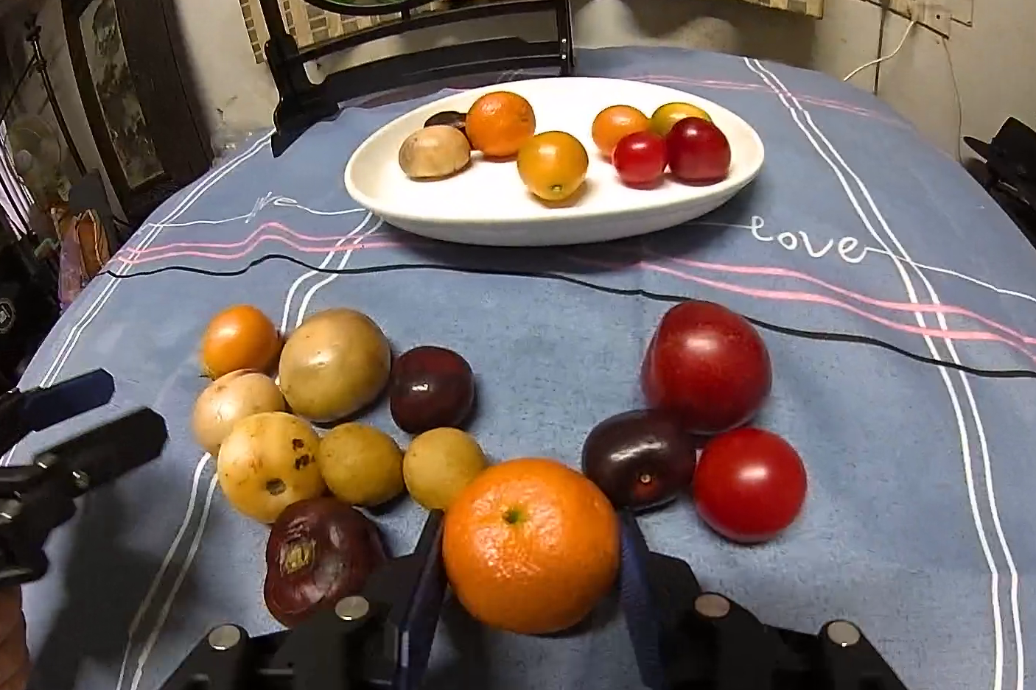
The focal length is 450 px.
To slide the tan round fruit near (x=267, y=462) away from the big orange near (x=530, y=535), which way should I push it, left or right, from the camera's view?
left
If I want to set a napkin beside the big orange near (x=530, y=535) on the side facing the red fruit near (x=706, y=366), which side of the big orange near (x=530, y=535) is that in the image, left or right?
right
